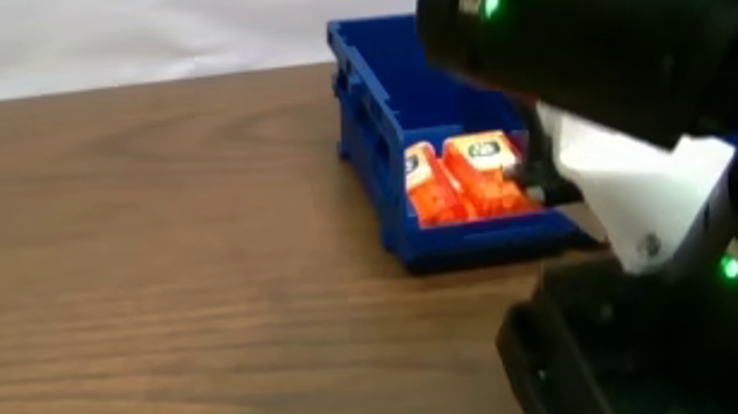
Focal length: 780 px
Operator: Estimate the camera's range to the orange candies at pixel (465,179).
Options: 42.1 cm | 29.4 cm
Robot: 42.1 cm
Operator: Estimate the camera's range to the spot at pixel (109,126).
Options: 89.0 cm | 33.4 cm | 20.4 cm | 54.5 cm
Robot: 54.5 cm
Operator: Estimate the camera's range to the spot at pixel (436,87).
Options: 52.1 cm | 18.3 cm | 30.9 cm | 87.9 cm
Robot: 52.1 cm
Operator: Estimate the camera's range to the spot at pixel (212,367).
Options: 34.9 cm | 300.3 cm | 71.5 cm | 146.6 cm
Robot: 34.9 cm
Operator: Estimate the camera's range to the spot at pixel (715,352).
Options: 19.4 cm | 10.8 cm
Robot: 19.4 cm
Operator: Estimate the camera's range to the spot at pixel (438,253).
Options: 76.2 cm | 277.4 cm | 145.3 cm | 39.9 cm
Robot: 39.9 cm
